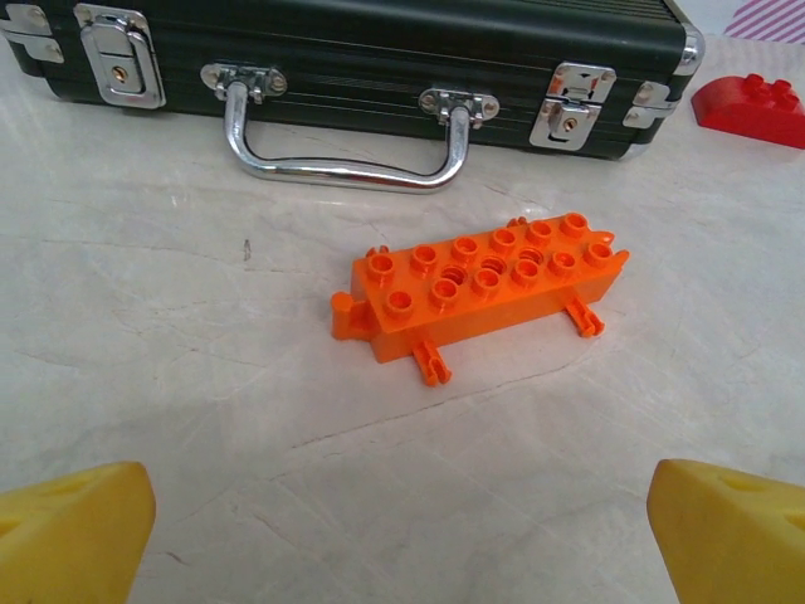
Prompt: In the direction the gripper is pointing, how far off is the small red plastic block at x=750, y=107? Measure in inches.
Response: About 9 inches

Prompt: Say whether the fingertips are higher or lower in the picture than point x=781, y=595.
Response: Higher

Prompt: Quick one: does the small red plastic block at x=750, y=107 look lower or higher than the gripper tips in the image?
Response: Higher

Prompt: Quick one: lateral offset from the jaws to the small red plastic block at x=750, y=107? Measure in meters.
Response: Right by 0.20 meters

